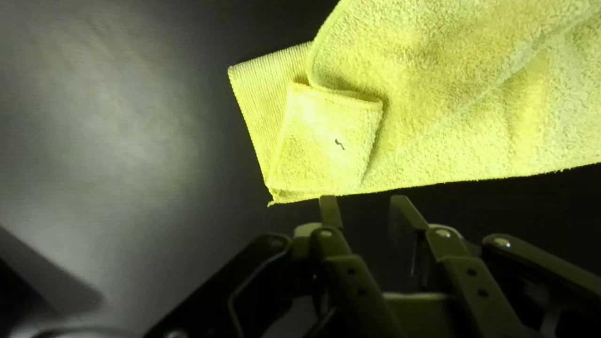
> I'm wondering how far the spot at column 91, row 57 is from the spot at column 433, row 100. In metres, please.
0.248 m.
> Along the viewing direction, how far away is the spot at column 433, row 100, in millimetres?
244 mm.
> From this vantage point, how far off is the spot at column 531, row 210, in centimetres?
29.6 cm.
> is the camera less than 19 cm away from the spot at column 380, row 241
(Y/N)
N.
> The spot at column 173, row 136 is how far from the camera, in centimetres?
27.9 cm.
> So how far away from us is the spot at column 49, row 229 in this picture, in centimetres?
33.2 cm.
